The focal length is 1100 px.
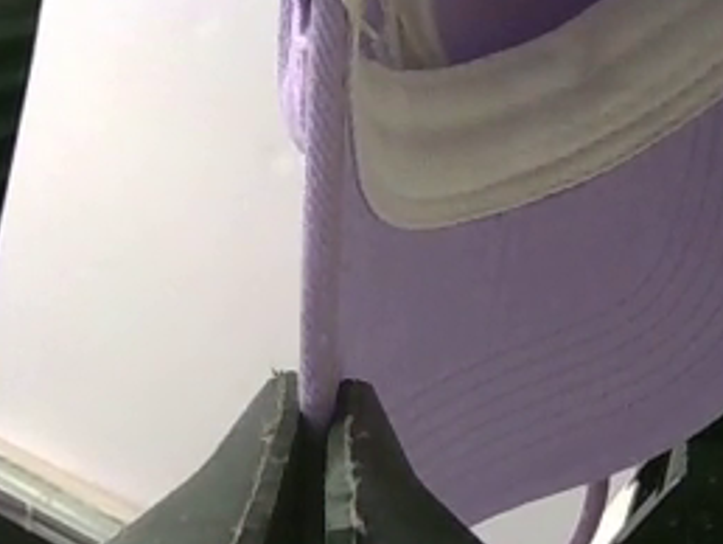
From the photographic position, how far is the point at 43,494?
99.4 cm

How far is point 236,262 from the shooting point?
2.875ft

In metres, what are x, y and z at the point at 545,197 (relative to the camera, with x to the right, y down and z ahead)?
(0.034, -0.014, 0.204)

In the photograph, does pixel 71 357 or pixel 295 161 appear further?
pixel 71 357

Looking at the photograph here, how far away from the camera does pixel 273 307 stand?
2.882ft

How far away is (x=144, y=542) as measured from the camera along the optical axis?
92 mm

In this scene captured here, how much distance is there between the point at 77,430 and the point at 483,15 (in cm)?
88.2

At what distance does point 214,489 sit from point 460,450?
104 mm

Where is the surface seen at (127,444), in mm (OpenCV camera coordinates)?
(-208, 154, 979)

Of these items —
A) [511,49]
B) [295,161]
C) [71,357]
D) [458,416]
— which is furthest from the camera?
[71,357]

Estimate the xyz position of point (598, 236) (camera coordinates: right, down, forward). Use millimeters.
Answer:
(46, -7, 215)

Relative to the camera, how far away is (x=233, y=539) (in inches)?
3.68

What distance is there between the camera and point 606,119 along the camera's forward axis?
0.187 m

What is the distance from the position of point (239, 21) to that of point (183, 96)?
79 mm

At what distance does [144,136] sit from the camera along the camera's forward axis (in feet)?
2.848

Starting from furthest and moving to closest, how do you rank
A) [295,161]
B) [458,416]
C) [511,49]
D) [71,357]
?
1. [71,357]
2. [295,161]
3. [458,416]
4. [511,49]

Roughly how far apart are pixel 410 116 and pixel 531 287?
53mm

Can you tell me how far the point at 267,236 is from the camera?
85.7 centimetres

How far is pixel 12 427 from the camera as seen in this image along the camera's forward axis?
1.020 meters

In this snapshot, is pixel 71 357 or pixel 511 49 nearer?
pixel 511 49

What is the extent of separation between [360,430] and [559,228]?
0.328 feet

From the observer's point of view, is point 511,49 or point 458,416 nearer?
point 511,49

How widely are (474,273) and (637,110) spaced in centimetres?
4.0
